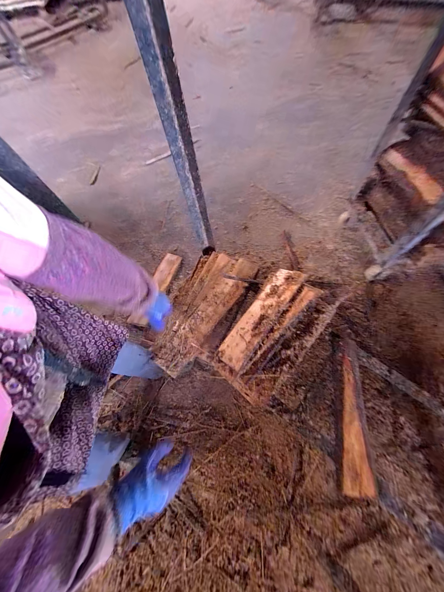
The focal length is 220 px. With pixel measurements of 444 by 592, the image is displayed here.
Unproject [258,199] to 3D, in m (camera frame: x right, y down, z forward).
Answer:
(0.248, -0.660, 1.527)

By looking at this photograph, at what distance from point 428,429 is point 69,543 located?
1295mm

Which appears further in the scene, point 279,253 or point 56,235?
point 279,253

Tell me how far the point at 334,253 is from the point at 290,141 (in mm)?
1024

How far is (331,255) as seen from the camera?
131.9cm

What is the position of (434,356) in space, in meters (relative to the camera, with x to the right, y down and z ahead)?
(1.021, 0.291, 1.075)

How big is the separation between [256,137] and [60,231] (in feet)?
6.376

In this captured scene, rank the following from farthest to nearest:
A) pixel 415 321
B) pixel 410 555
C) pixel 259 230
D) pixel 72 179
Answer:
pixel 72 179 > pixel 259 230 > pixel 415 321 > pixel 410 555

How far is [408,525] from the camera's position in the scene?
0.825 meters

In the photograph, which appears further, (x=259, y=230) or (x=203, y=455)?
(x=259, y=230)

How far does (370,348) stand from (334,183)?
3.643 ft

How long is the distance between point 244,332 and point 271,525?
765mm

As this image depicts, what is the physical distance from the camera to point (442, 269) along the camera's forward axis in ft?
4.113

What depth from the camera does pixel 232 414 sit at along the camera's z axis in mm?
1034

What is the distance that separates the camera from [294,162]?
1626mm

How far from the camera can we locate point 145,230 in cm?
154.0

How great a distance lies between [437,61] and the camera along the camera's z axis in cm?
77.5

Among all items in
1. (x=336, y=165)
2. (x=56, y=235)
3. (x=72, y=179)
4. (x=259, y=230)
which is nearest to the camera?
(x=56, y=235)

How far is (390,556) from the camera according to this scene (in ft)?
2.710

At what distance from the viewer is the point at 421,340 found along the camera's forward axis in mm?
1111

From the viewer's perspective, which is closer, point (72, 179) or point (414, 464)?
point (414, 464)

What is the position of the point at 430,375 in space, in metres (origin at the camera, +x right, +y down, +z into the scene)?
(0.965, 0.367, 1.034)

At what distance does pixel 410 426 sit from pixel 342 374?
0.453 meters
